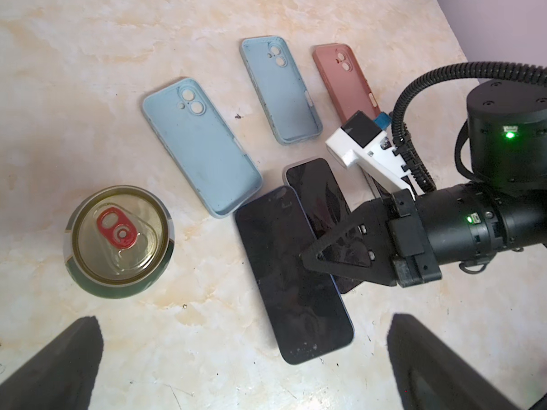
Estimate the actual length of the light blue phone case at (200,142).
15.2 cm
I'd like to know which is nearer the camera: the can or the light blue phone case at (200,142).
the can
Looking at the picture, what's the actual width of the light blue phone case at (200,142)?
7.4 cm
